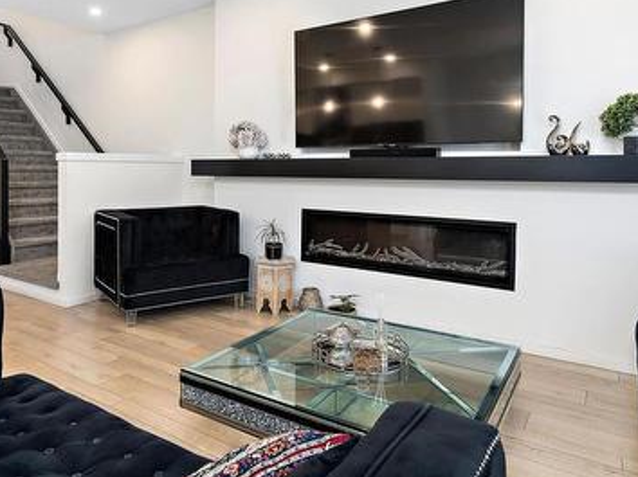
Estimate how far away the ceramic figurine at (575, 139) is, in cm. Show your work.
Opposite edges: (578, 121), (579, 155)
True size ≈ 20.5 cm
Apparent size = sqrt((579 - 578)^2 + (155 - 121)^2) = 34 px
Focal length ≈ 520 px
Distance = focal length * true size / apparent size = 520 * 20.5 / 34 = 313.5 cm
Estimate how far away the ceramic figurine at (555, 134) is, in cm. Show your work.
Opposite edges: (555, 114), (555, 155)
True size ≈ 25.2 cm
Apparent size = 155 - 114 = 41 px
Distance = focal length * true size / apparent size = 520 * 25.2 / 41 = 319.6 cm
